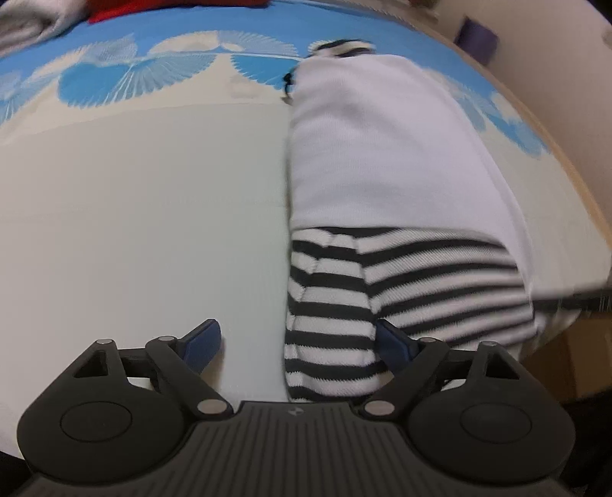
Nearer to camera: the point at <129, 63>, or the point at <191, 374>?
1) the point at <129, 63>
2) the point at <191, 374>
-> 2) the point at <191, 374>
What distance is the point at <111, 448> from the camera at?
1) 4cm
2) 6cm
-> 1) 4cm
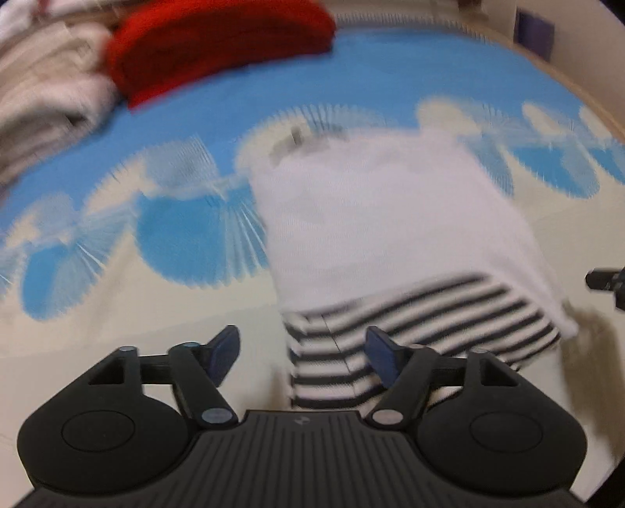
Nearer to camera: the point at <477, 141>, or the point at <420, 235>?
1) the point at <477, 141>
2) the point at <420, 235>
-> 2) the point at <420, 235>
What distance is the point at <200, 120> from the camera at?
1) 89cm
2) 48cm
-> 2) 48cm
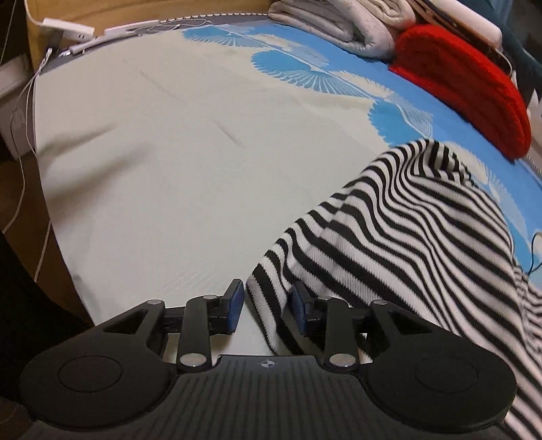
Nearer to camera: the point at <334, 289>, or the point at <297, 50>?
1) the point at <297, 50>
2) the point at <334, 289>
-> 2) the point at <334, 289>
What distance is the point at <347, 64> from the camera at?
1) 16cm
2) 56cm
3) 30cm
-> 2) 56cm
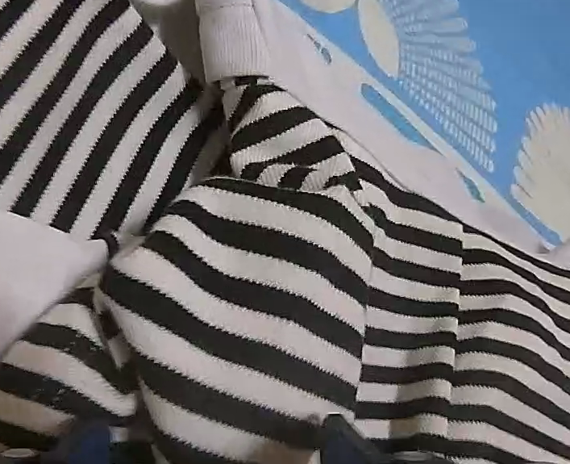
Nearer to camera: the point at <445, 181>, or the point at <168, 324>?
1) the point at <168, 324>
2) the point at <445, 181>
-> 1) the point at <168, 324>
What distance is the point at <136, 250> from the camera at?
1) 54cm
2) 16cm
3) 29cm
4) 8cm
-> 2) 16cm
